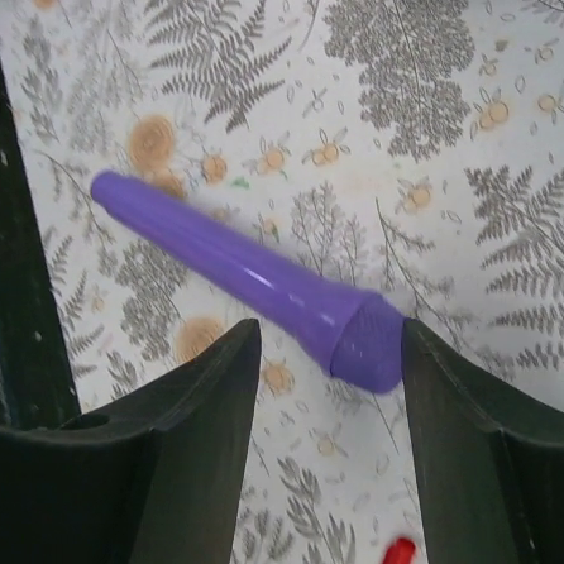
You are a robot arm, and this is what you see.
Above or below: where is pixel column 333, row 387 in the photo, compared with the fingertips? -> below
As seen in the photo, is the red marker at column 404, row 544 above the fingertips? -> no
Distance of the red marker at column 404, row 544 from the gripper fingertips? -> 17.1 cm
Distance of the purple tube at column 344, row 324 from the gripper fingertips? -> 8.3 cm
